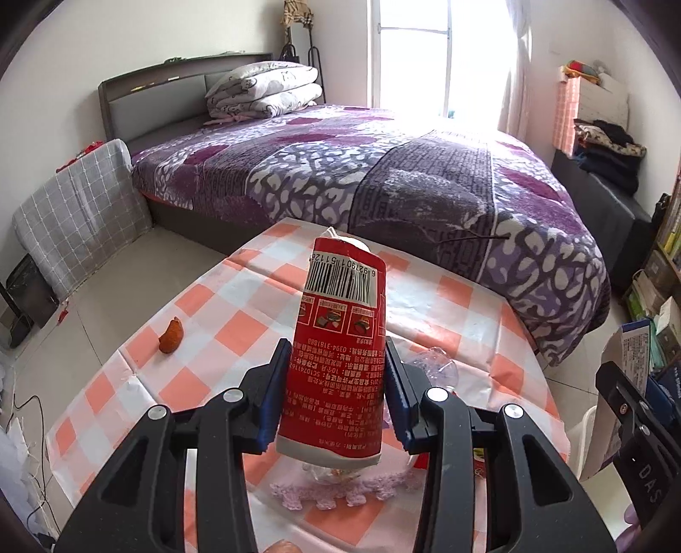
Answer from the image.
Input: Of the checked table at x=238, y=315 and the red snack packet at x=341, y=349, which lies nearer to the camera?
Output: red snack packet
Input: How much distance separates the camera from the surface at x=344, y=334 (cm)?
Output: 9.0
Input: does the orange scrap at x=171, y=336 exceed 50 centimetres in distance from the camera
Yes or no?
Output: No.
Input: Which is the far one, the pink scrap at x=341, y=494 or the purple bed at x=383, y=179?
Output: purple bed
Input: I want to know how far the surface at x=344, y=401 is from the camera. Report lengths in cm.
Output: 8.5
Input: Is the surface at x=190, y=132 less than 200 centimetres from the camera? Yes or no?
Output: Yes.
